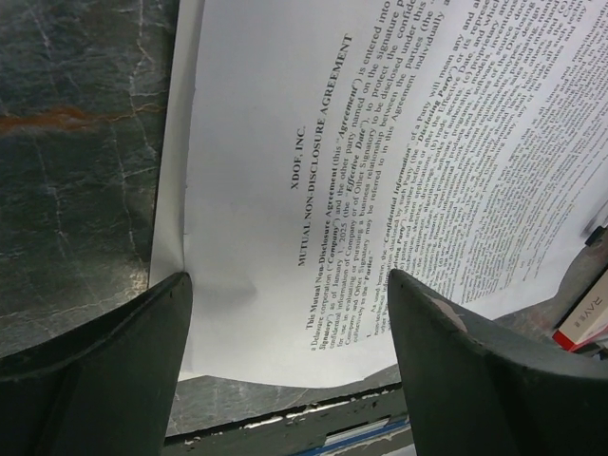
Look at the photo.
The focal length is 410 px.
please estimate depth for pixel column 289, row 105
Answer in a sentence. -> The camera is separated from pixel column 289, row 105 by 126 millimetres.
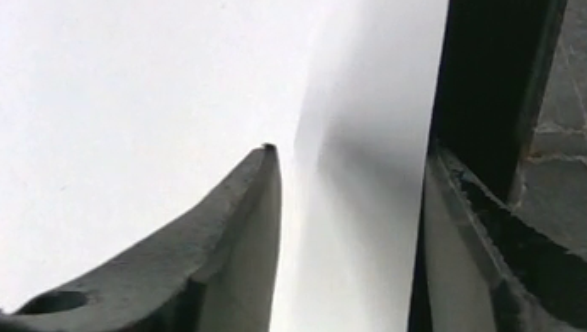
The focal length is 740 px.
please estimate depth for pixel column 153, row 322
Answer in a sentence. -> The camera is separated from pixel column 153, row 322 by 67 millimetres.
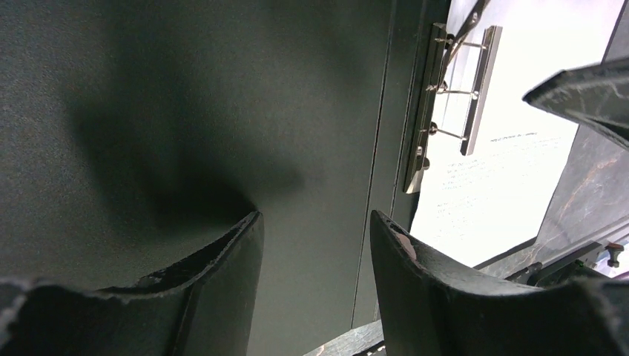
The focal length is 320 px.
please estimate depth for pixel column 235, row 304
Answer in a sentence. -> The camera is separated from pixel column 235, row 304 by 97 millimetres.
